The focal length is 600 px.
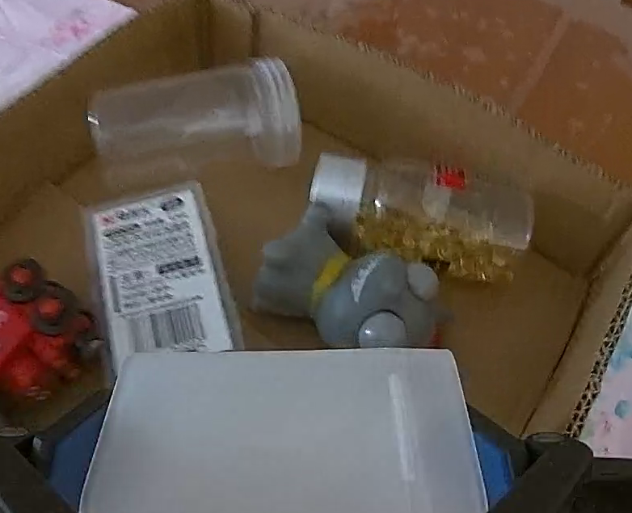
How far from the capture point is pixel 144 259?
236 mm

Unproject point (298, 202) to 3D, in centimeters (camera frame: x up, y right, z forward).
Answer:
(2.5, -0.8, 28.3)

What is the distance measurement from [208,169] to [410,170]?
0.343ft

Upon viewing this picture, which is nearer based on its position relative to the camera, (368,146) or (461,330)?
(461,330)

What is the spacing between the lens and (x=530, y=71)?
1.258 feet

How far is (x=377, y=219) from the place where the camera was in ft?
0.770

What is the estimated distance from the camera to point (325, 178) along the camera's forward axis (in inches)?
9.37

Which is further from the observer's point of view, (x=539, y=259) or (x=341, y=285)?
(x=539, y=259)

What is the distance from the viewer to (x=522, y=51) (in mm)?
398

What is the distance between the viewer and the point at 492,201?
234mm

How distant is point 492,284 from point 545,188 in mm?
50

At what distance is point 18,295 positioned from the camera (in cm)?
20.6

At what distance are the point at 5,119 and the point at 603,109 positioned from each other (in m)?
0.360

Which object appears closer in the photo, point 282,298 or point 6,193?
point 282,298

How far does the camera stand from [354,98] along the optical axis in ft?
0.927

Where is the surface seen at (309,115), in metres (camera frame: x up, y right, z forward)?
(0.074, -0.003, 0.310)

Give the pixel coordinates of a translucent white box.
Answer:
[287, 454]

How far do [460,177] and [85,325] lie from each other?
158mm
